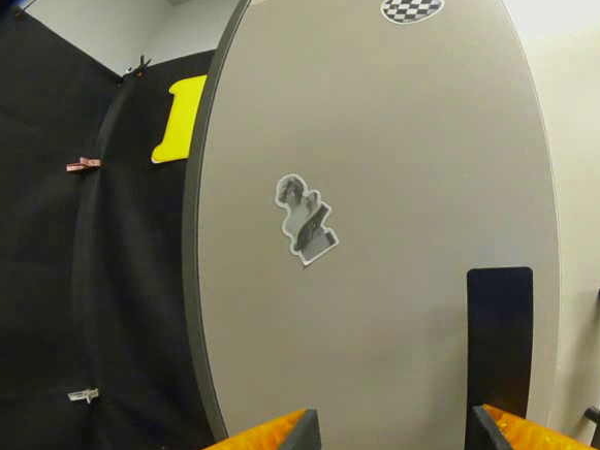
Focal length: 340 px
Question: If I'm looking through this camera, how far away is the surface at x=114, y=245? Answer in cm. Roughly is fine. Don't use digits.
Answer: Eighty-five centimetres

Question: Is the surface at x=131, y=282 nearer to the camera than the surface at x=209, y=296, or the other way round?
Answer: The surface at x=209, y=296

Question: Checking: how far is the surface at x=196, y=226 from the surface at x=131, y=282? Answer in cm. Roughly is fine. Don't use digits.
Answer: Seventy-one centimetres

